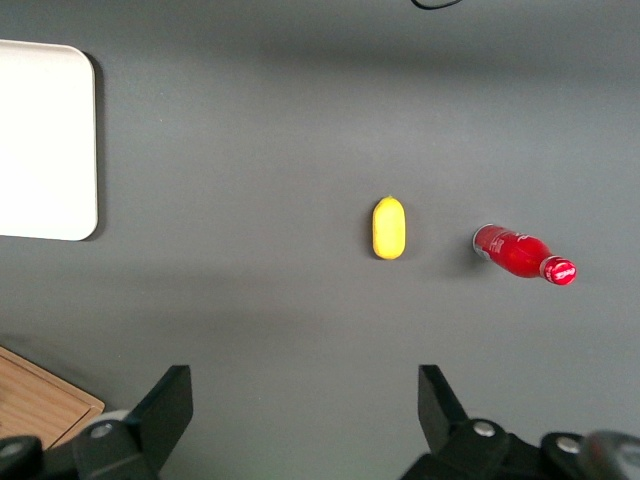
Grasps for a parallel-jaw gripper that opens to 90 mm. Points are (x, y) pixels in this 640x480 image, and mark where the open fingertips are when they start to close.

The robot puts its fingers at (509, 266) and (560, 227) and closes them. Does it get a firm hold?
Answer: No

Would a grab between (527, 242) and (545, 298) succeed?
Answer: Yes

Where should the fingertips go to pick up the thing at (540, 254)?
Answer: [[532, 284], [552, 243]]

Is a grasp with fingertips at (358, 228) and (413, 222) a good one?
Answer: Yes

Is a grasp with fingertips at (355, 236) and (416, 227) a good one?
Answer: Yes

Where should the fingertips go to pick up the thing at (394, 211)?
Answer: [[363, 228], [408, 225]]

